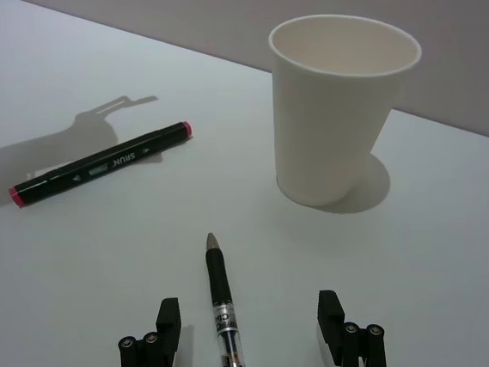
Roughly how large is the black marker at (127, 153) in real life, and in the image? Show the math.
True size ≈ 15.5 cm
Edges: (12, 198), (191, 129)
Apparent size = √((191 - 12)² + (198 - 129)²) = 192 px
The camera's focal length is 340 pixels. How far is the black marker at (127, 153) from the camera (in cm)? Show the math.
Depth = focal length · true size / apparent size = 340 · 15.5 / 192 = 27.4 cm
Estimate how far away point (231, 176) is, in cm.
29.7
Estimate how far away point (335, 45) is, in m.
0.24
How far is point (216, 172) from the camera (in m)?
0.30
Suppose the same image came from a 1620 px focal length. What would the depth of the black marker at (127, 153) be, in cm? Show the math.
Depth = focal length · true size / apparent size = 1620 · 15.5 / 192 = 130.8 cm
